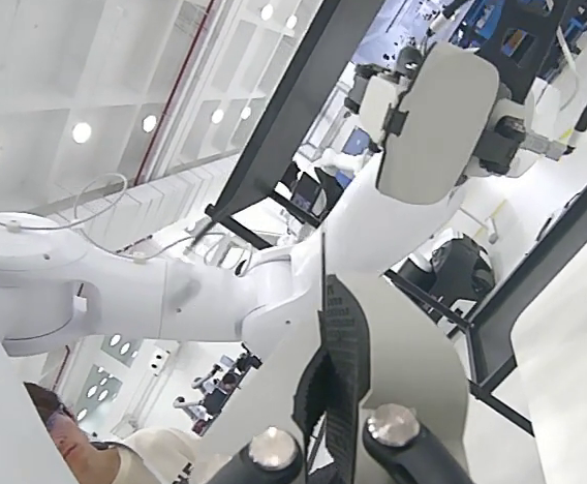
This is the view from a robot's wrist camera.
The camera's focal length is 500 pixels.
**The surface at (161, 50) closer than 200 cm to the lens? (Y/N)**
N

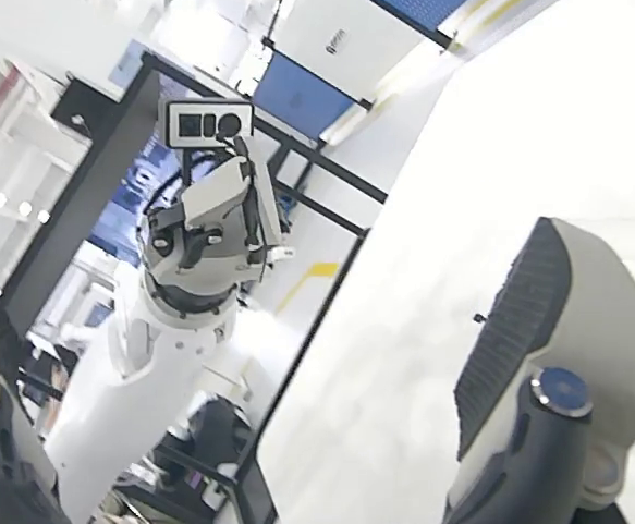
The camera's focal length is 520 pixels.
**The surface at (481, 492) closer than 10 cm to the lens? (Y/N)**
Y

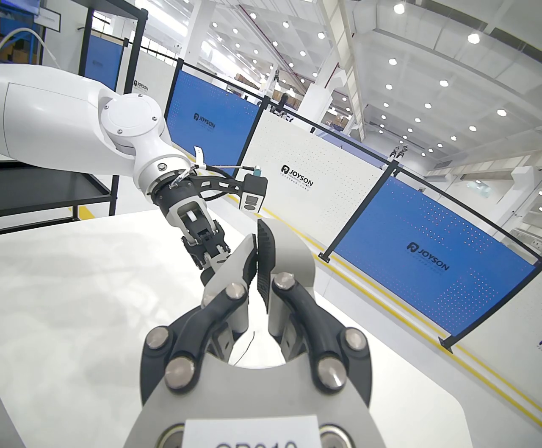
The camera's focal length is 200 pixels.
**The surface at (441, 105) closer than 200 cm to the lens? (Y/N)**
N

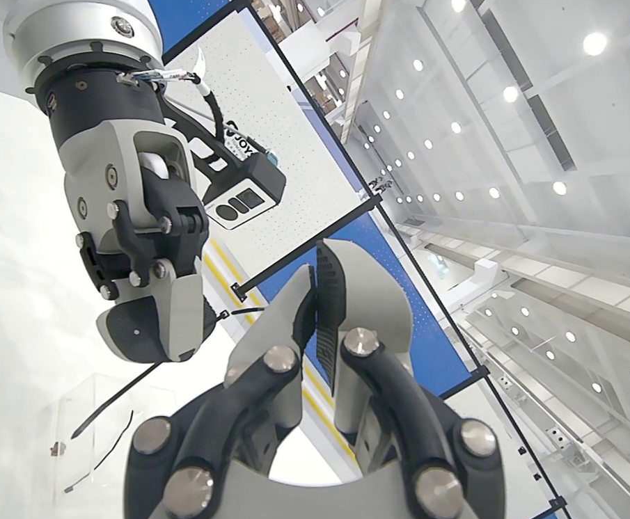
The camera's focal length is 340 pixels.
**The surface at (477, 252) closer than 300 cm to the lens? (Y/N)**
N

